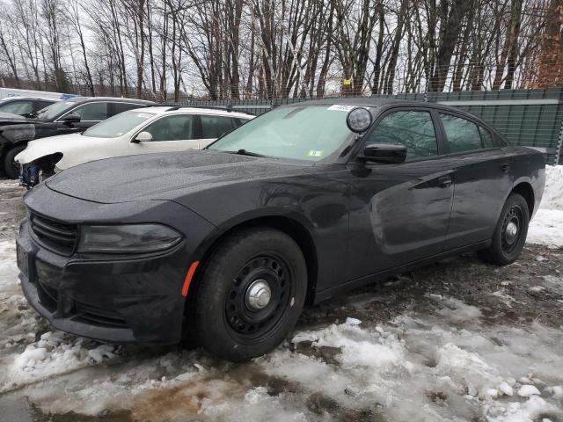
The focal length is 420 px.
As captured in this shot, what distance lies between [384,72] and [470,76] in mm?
7706

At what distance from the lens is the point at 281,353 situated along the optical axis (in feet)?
8.02

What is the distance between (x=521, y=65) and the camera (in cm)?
1333

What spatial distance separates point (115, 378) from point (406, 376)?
154cm

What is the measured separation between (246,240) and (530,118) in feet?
29.2

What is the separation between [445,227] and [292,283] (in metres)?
1.56

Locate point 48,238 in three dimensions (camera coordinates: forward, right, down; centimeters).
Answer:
(215, -120, 14)

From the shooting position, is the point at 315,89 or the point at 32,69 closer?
the point at 315,89

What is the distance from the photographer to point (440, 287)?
142 inches

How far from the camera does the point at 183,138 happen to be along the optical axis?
6574 mm

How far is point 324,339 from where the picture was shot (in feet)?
8.54

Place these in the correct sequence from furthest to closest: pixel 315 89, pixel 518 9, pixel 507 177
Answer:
pixel 315 89 → pixel 518 9 → pixel 507 177

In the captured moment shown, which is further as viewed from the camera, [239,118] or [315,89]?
[315,89]

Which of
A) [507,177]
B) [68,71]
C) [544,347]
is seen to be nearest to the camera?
[544,347]

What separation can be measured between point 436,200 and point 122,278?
7.71 ft

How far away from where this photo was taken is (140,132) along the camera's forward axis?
6.12 meters

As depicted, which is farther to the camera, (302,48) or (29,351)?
(302,48)

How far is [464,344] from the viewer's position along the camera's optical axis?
2656mm

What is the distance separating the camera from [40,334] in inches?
100

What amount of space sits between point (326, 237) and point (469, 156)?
1890 mm

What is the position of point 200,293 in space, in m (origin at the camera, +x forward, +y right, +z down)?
(2.08, -0.40, 0.41)

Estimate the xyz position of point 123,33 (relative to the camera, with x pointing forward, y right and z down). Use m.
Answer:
(30.84, -11.66, -13.09)

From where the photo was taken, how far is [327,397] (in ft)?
6.83
